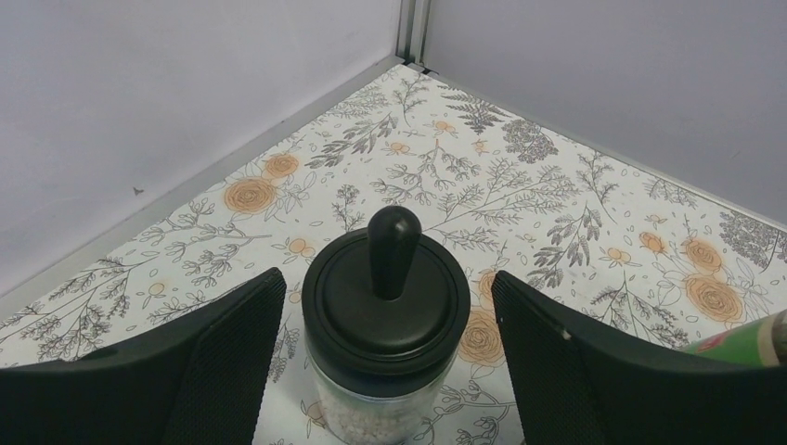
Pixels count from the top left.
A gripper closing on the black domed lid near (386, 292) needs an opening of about 6.3cm.
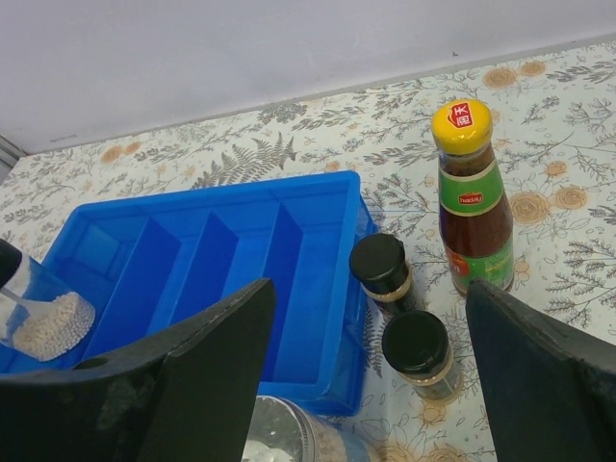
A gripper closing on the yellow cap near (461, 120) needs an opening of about 3.2cm.
